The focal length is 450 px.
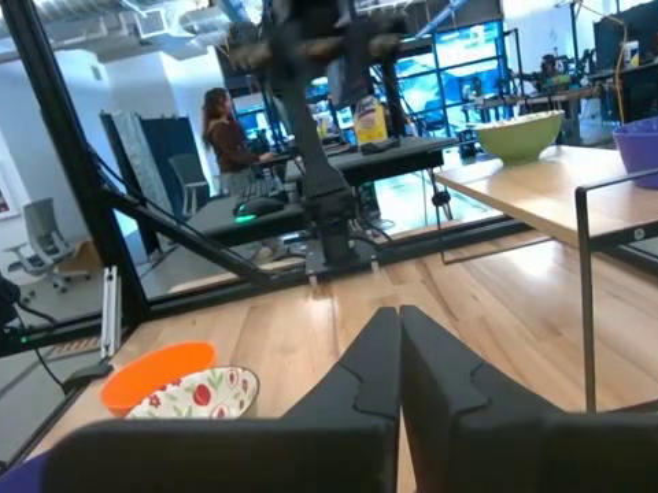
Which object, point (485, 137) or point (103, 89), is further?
point (103, 89)

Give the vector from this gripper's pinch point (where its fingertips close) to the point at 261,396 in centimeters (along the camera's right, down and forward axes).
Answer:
(-8.8, 13.8, 37.0)

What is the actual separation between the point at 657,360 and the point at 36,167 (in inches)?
188.60

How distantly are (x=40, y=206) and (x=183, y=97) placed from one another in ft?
4.924

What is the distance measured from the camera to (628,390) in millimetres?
349

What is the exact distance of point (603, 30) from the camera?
135.66 inches

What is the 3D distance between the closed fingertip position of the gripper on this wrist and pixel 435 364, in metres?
0.033

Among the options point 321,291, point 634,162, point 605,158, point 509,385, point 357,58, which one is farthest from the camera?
point 321,291

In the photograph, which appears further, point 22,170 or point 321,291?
point 22,170

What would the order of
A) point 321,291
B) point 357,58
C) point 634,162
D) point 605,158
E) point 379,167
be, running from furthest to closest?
point 379,167, point 321,291, point 605,158, point 357,58, point 634,162

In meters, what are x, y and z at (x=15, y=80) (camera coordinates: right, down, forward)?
(-2.738, -1.461, 4.133)

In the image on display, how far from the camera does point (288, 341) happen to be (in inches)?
22.95

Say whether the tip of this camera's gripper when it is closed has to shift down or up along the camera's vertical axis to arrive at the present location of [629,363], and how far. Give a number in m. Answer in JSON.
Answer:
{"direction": "down", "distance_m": 0.084}

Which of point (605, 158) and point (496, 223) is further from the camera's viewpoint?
point (496, 223)

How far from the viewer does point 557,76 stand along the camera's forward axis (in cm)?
346.0

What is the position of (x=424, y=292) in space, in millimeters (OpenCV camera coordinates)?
(133, 64, 621)

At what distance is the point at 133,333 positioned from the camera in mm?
739

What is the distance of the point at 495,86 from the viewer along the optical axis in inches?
151.33

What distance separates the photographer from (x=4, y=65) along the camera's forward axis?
4.090 m

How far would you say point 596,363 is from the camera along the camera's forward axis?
0.391 meters

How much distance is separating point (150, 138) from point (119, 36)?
0.981 m

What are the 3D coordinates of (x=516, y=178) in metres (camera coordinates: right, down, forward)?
(0.212, -0.077, 0.498)

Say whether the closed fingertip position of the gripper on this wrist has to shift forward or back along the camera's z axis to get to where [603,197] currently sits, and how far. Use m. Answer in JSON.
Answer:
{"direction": "forward", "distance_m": 0.242}

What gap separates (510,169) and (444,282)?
7.08 inches

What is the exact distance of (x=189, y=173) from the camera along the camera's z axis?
4.060 meters

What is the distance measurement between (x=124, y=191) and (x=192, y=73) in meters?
3.854

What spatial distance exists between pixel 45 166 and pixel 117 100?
2.835 feet
